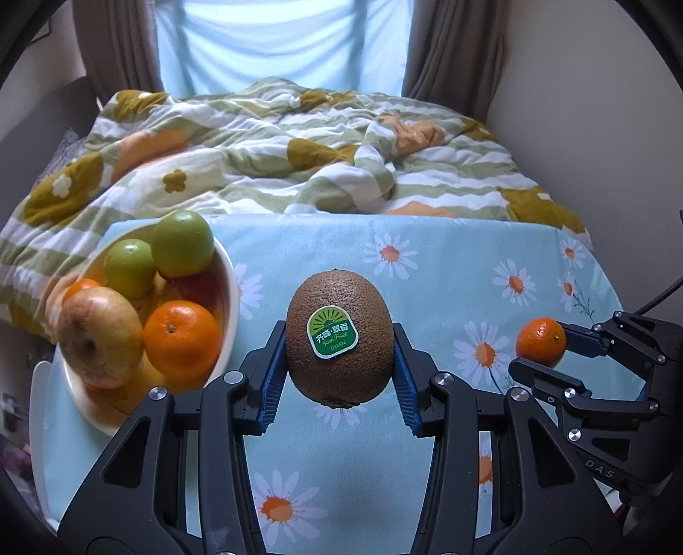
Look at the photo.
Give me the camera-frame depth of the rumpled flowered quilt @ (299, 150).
59.9 cm
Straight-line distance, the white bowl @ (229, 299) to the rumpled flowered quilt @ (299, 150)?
51.8 cm
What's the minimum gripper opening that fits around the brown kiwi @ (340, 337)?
4.4 cm
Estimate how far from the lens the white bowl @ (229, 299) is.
17.5 cm
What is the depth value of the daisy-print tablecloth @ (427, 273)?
24.2 cm
